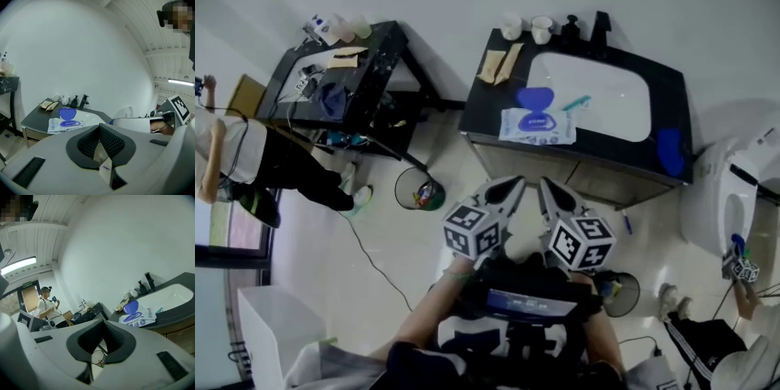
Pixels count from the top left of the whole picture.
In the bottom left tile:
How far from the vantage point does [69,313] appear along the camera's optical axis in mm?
1817

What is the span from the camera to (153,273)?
390mm

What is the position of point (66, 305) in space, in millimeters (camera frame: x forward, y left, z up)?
(1845, 1043, -454)

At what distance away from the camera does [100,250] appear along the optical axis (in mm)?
684

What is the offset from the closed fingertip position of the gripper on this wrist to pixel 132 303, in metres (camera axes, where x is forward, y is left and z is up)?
(0.218, -0.218, -0.022)

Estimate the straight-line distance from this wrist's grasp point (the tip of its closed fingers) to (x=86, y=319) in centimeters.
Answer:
75.4

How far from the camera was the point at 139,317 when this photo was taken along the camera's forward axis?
216 millimetres

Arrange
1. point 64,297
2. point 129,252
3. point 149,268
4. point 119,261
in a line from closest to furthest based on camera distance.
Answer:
1. point 149,268
2. point 129,252
3. point 119,261
4. point 64,297

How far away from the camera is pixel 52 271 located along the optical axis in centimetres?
180.1

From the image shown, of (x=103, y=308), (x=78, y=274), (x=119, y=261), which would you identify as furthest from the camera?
(x=78, y=274)

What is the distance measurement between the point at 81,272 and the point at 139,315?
1.115m

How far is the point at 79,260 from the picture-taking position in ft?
3.329

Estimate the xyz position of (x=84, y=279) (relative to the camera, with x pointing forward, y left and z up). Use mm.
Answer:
(1083, 246, 249)

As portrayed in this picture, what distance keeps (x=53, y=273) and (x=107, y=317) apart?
225.4 cm

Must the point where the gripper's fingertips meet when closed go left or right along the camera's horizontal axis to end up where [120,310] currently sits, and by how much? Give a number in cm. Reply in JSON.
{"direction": "right", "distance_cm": 18.9}

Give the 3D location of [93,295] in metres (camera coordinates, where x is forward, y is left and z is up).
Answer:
(1.068, 0.075, -0.060)

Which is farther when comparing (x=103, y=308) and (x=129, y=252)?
(x=103, y=308)

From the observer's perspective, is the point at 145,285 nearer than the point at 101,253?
Yes

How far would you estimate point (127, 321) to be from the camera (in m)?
0.257

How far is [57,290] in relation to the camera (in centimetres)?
183.9

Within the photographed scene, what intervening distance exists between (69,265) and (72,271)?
0.199 metres

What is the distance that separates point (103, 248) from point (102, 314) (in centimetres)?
106.3

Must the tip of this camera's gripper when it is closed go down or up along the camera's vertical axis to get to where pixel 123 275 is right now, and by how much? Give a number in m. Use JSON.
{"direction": "up", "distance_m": 0.253}

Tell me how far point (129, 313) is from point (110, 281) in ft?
1.675

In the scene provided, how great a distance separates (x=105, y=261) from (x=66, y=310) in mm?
1905

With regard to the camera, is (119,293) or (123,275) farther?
(119,293)

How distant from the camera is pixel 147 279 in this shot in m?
0.402
